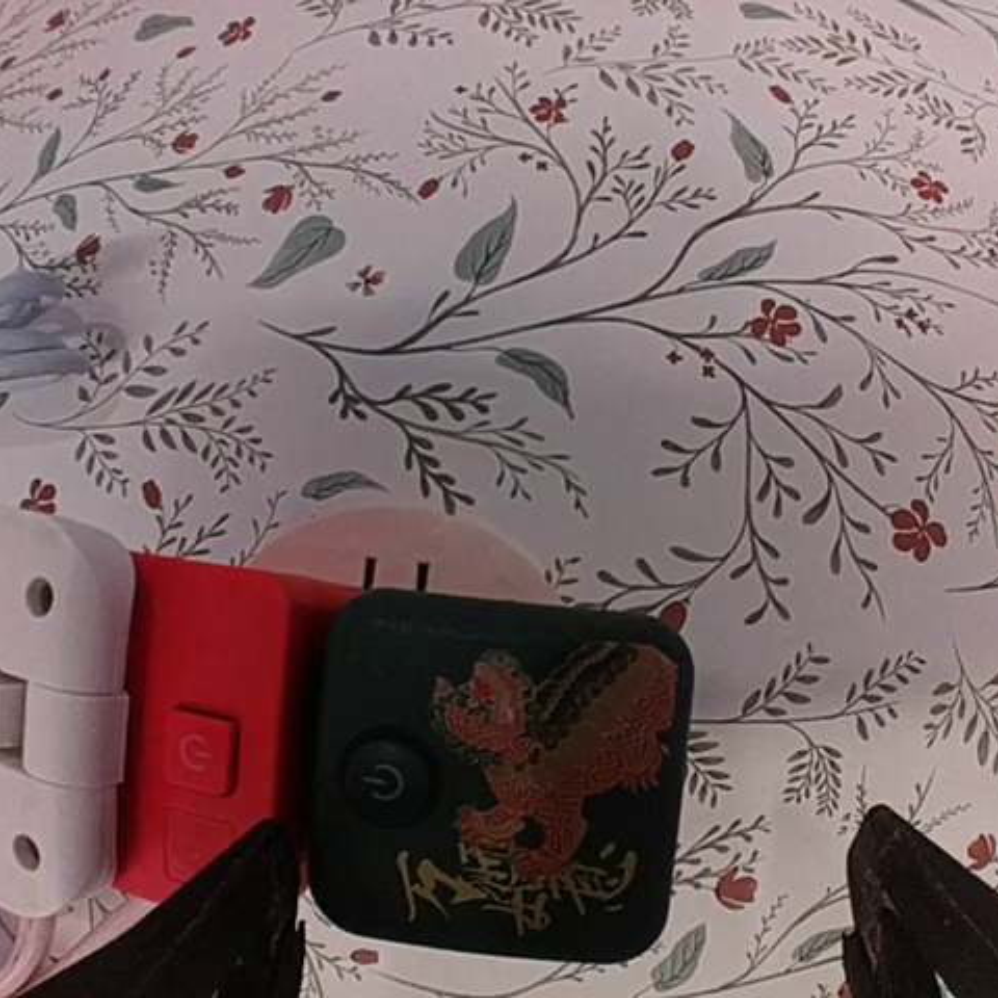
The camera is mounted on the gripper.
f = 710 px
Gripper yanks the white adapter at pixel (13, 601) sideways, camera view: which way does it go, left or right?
Right
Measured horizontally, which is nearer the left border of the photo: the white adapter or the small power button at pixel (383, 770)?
The white adapter
